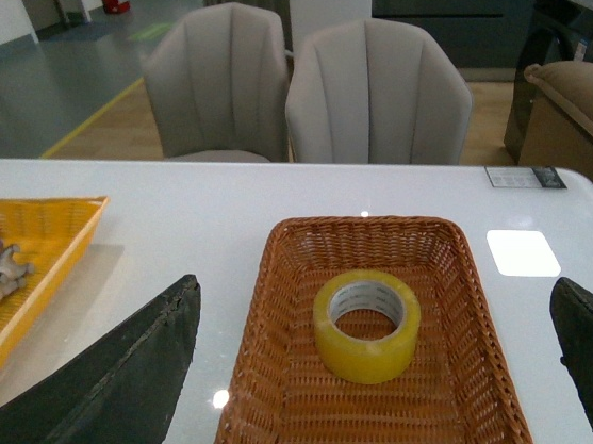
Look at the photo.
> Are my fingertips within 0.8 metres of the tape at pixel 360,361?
Yep.
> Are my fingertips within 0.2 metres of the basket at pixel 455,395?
Nope.
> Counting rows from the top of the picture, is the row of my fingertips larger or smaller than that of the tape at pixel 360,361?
Smaller.
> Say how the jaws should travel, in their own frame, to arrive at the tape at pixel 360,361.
0.010 metres right, 0.271 metres down, 0.193 metres forward.
